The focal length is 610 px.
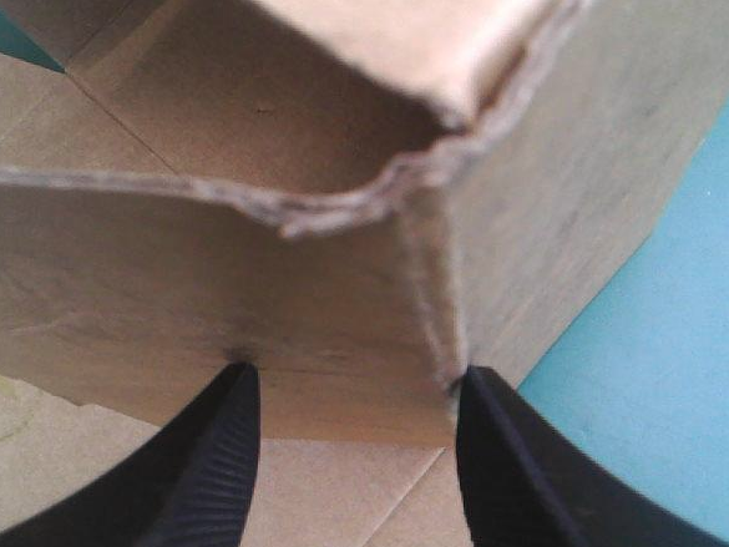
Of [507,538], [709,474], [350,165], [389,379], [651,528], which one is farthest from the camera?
[350,165]

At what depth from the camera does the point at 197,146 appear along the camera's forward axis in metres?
0.28

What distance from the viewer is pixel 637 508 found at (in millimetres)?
76

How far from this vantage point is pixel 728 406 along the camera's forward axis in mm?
206

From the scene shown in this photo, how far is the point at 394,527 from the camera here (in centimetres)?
21.6

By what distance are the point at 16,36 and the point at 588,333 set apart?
0.33 metres

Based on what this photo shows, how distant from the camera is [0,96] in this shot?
32.2cm

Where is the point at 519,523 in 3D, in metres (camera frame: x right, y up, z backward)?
(0.021, -0.034, -0.087)

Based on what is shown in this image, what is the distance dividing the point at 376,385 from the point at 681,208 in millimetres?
154

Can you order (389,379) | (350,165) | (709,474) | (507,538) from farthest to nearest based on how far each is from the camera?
(350,165), (709,474), (389,379), (507,538)

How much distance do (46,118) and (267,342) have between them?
0.865 ft

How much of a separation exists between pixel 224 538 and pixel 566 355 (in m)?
0.15

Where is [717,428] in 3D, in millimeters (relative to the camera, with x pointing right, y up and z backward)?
(113, -50, -205)

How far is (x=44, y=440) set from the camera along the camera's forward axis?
257 millimetres

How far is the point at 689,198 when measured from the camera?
0.745ft

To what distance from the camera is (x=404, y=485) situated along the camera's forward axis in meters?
0.22

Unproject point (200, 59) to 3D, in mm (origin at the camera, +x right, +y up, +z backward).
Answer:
(-80, 105, -296)

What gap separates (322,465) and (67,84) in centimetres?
23.3

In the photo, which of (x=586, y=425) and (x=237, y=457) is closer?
(x=237, y=457)

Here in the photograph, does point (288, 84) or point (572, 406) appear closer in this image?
point (572, 406)

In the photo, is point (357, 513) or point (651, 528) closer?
point (651, 528)

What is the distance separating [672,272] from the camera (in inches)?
8.71
